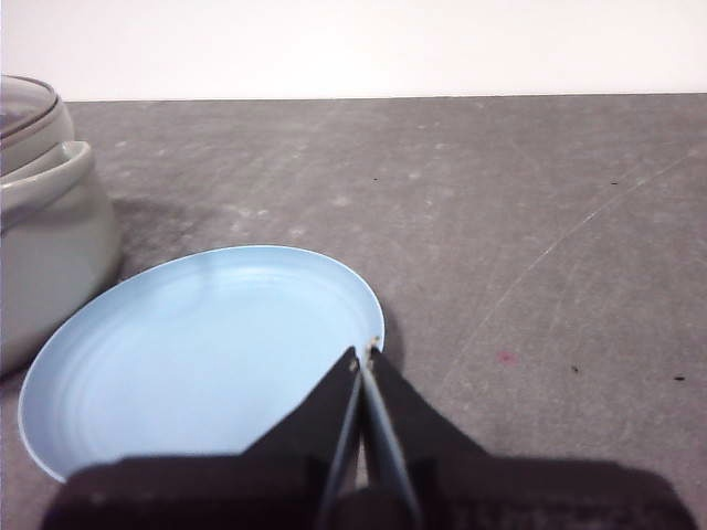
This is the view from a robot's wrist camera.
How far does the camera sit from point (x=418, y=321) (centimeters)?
about 32.5cm
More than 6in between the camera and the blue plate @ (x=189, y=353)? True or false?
true
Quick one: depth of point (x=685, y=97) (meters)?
about 0.639m
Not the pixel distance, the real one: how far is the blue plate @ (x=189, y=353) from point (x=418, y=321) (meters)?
about 0.146m
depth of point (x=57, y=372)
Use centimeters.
about 28.8cm
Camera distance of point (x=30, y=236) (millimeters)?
about 276mm
